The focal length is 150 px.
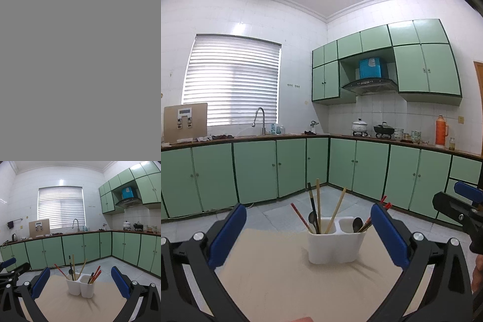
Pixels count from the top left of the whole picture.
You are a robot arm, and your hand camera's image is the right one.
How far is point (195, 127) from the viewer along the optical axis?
1.161 metres

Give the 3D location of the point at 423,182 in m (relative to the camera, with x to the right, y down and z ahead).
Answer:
(1.074, 0.220, 1.336)

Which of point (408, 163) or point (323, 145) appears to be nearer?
point (408, 163)

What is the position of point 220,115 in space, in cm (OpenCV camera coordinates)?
(-129.8, -59.9, 159.2)

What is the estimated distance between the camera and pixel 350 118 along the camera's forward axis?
2.588 m

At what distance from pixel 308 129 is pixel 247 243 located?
2386 mm

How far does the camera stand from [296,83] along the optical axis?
230.8 centimetres

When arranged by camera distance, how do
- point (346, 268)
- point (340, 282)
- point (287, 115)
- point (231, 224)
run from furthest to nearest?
point (287, 115), point (346, 268), point (340, 282), point (231, 224)

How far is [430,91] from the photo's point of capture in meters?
1.204

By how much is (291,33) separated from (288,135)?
2.019 meters

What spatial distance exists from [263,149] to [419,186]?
1.720m

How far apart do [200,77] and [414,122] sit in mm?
2916

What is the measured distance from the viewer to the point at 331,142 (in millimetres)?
2233

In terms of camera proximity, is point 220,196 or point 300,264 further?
point 220,196

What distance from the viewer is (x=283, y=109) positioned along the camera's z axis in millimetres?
2227

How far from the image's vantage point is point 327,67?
7.217 feet

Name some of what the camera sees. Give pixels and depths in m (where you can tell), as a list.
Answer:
- orange thermos (441, 129)
- beige table (283, 277): 0.298 m
- white two-compartment utensil holder (334, 245): 0.348 m
- dark spoon (312, 219): 0.379 m
- sink tap (263, 128): 1.943 m

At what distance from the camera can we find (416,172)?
4.553 ft
